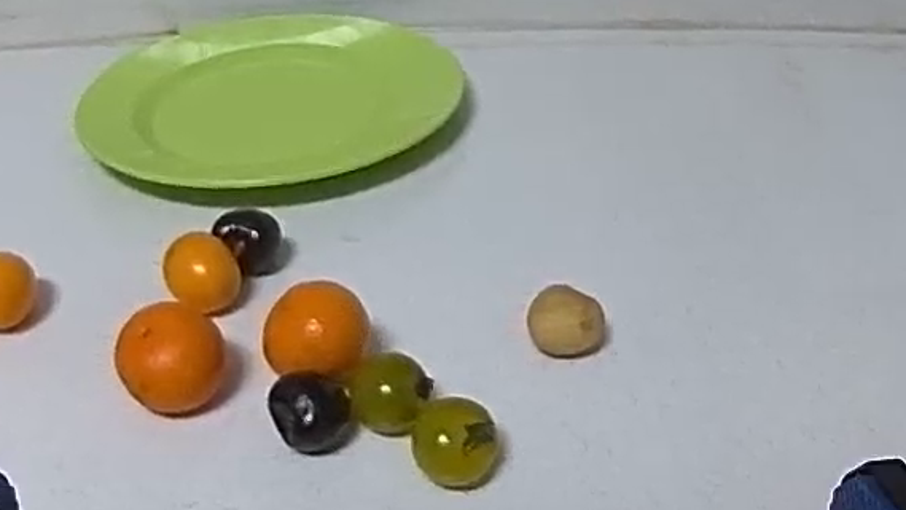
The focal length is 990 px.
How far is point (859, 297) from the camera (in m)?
0.392
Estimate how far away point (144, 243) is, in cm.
44.9
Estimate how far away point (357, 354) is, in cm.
34.7
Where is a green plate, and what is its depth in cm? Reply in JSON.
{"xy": [271, 102], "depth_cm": 56.5}
